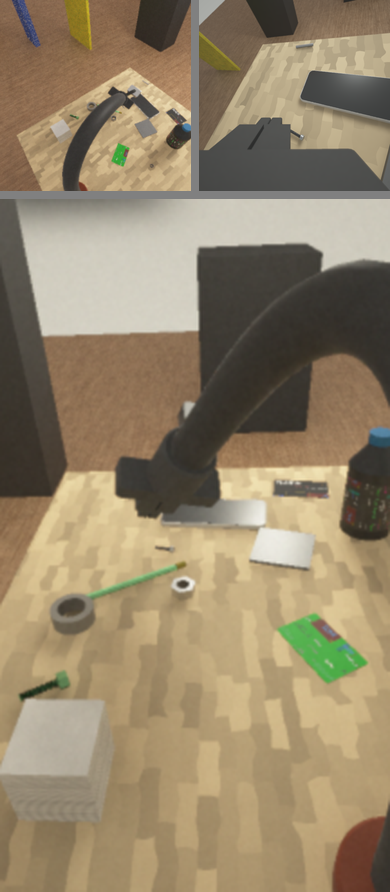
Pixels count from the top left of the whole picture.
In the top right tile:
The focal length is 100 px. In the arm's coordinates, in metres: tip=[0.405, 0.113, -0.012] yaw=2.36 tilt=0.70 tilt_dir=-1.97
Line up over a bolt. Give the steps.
Bolt: at (298, 135)
Going straight down, the gripper lands at: (287, 129)
Gap right in the picture ≈ 0.021 m
Gap up in the picture ≈ -0.011 m
Picture right, in the arm's axes = (cos(yaw), sin(yaw)) = (cos(2.36), sin(2.36)) = (-0.710, 0.704)
Picture up, in the arm's axes = (-sin(yaw), cos(yaw)) = (-0.704, -0.710)
Move = gap right * picture right + gap up * picture up = 0.021 * (-0.710, 0.704) + (-0.011) * (-0.704, -0.710) = (-0.007, 0.023) m
Target = tip + move = (0.405, 0.113) + (-0.007, 0.023) = (0.398, 0.136) m
Length of the move = sqrt((-0.007)^2 + 0.023^2) = 0.024 m
Already lined up (within 0.02 m)? 0.024 >= 0.02, so no
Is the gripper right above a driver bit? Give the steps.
Driver bit: at (304, 45)
Going straight down, the gripper lands at: (287, 129)
Gap right in the picture ≈ 0.044 m
Gap up in the picture ≈ 0.206 m
Picture right, in the arm's axes = (cos(yaw), sin(yaw)) = (cos(2.36), sin(2.36)) = (-0.710, 0.704)
Picture up, in the arm's axes = (-sin(yaw), cos(yaw)) = (-0.704, -0.710)
Move = gap right * picture right + gap up * picture up = 0.044 * (-0.710, 0.704) + 0.206 * (-0.704, -0.710) = (-0.176, -0.115) m
Target = tip + move = (0.405, 0.113) + (-0.176, -0.115) = (0.229, -0.002) m
Length of the move = sqrt((-0.176)^2 + (-0.115)^2) = 0.210 m
Lined up (within 0.02 m)? 0.210 >= 0.02, so no
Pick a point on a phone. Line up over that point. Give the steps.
Phone: at (349, 93)
Going straight down, the gripper lands at: (287, 129)
Gap right in the picture ≈ 0.111 m
Gap up in the picture ≈ 0.050 m
Picture right, in the arm's axes = (cos(yaw), sin(yaw)) = (cos(2.36), sin(2.36)) = (-0.710, 0.704)
Picture up, in the arm's axes = (-sin(yaw), cos(yaw)) = (-0.704, -0.710)
Move = gap right * picture right + gap up * picture up = 0.111 * (-0.710, 0.704) + 0.050 * (-0.704, -0.710) = (-0.114, 0.043) m
Target = tip + move = (0.405, 0.113) + (-0.114, 0.043) = (0.291, 0.156) m
Length of the move = sqrt((-0.114)^2 + 0.043^2) = 0.122 m
Already lined up (within 0.02 m)? 0.122 >= 0.02, so no
